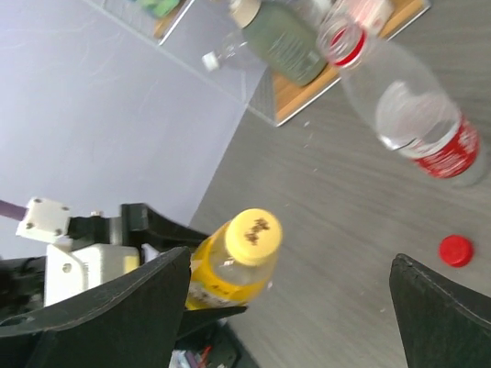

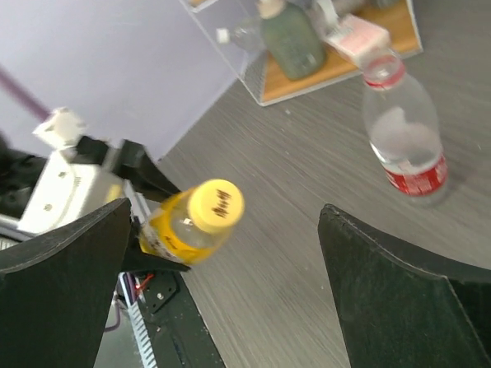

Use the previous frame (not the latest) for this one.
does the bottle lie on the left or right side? right
